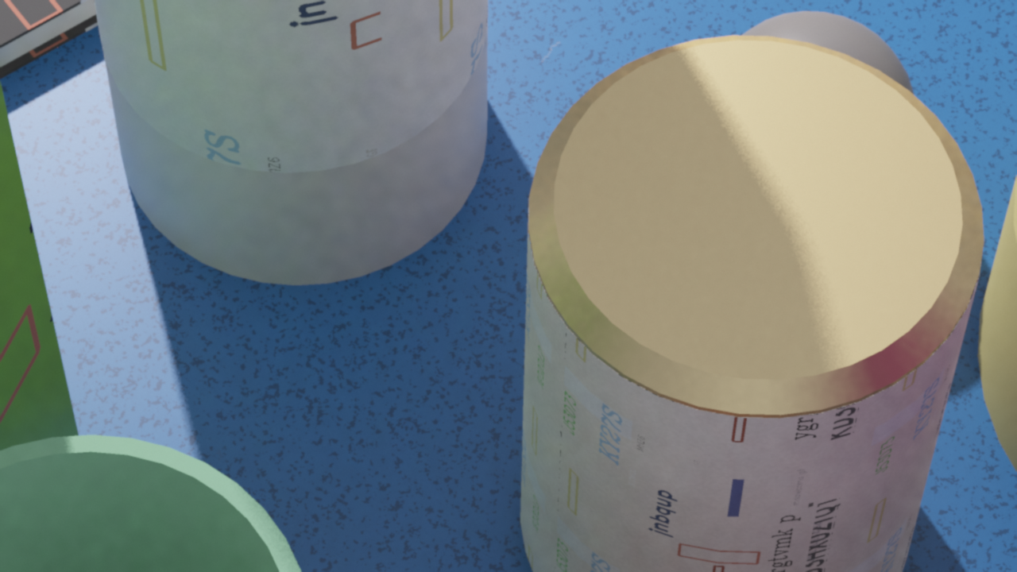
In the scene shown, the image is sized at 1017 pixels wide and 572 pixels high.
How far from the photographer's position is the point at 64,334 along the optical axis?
0.61 m

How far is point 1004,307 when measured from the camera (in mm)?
580

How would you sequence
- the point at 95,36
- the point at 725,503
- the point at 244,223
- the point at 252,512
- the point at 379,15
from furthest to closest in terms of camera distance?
the point at 95,36 > the point at 244,223 > the point at 379,15 > the point at 725,503 > the point at 252,512

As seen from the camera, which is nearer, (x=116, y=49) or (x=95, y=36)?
(x=116, y=49)

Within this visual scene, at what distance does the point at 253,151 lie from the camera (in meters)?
0.58

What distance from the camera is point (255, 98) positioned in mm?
563

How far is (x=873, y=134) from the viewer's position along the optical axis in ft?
1.65

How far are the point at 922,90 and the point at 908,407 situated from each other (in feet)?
0.53

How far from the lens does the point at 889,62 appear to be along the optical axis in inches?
23.69

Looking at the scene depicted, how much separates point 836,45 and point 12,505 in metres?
0.20

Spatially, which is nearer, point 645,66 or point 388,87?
point 645,66

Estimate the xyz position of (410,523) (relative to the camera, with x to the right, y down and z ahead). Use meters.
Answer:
(-0.019, 0.046, 0.588)

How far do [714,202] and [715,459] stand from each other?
4.1 cm

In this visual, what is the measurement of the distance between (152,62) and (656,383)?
13.6 cm

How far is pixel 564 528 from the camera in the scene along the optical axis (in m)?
0.54

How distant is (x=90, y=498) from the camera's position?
48.3cm

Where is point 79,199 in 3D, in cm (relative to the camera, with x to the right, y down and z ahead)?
(-8.8, -1.8, 62.7)
